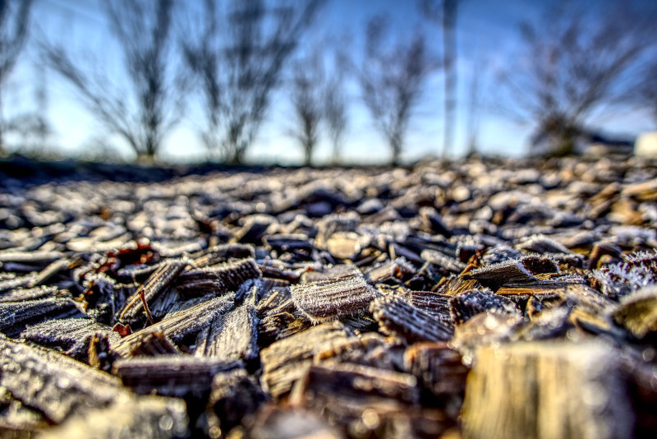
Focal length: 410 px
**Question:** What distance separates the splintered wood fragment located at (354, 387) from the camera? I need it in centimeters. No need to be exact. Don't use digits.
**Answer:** Thirteen centimetres.

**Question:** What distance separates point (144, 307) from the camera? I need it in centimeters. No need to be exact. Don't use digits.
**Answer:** Twenty-one centimetres.

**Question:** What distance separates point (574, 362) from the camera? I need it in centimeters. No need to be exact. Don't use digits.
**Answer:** Eleven centimetres.

